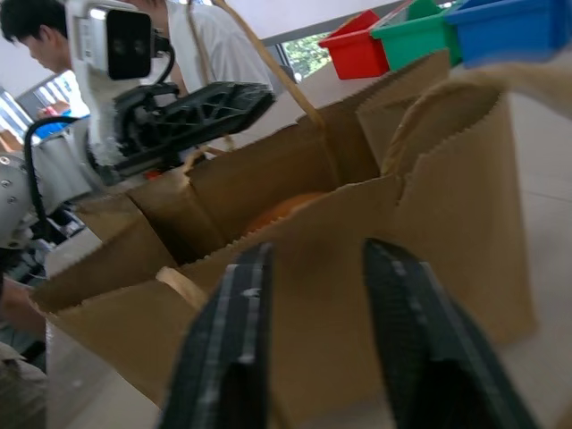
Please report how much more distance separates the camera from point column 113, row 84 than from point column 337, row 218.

12.5 cm.

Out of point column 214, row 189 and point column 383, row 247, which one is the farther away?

Point column 214, row 189.

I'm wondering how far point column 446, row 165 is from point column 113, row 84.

21.1 cm.

